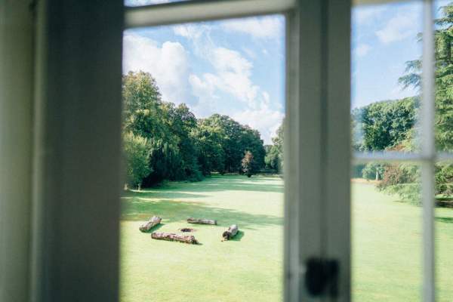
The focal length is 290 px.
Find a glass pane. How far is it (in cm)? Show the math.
Position in the image: (386, 233)
Edges: (386, 164), (387, 300)
Apparent span = √((387 - 386)² + (300 - 164)²) = 136 px
Actual span ≈ 24.4 cm
Depth = focal length × actual span / apparent span = 290 × 24.4 / 136 = 52.0 cm
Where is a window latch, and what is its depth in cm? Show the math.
Position in the image: (322, 277)
Edges: (319, 258), (324, 295)
Apparent span = √((324 - 319)² + (295 - 258)²) = 37 px
Actual span ≈ 6.1 cm
Depth = focal length × actual span / apparent span = 290 × 6.1 / 37 = 47.8 cm
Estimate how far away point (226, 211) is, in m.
0.603
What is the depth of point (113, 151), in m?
0.525
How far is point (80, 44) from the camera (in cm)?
53.3
